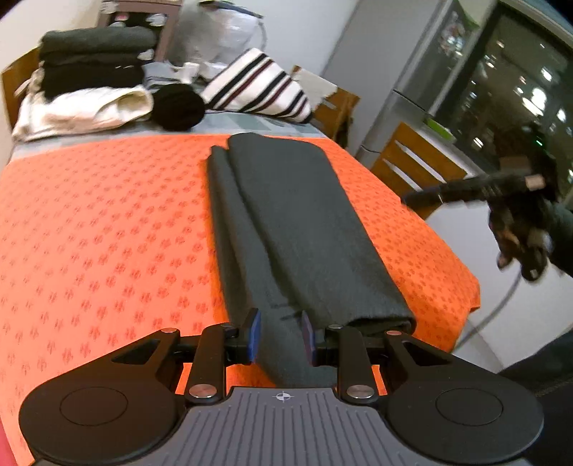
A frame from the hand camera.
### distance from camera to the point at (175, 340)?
8.7 centimeters

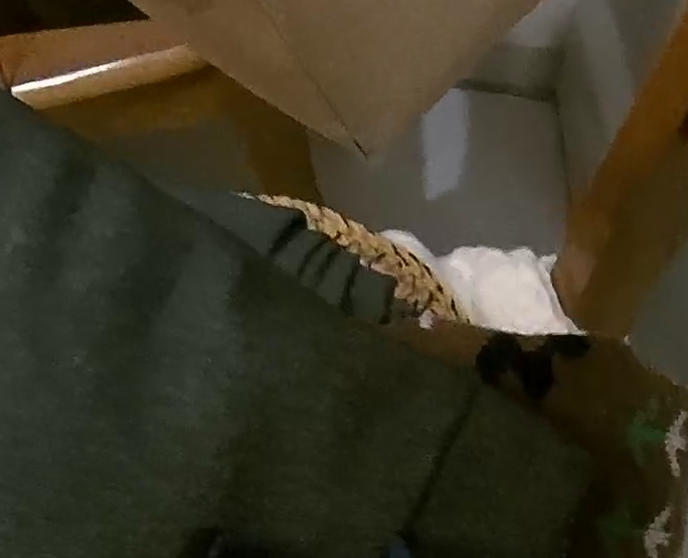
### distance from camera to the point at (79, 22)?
51.7 centimeters

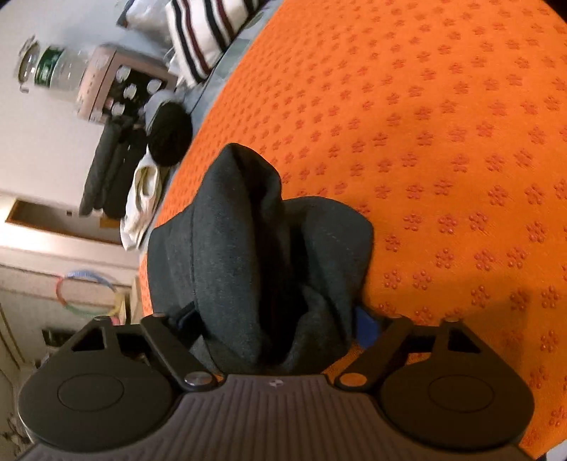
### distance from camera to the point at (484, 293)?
9.9 centimeters

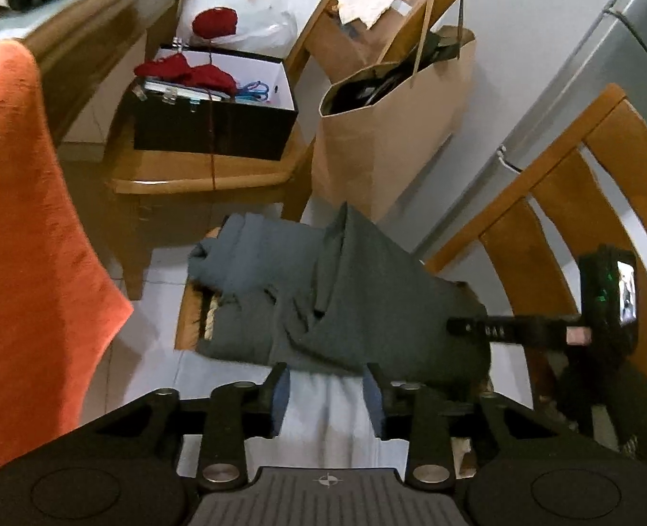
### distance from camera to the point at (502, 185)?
63.2 centimeters

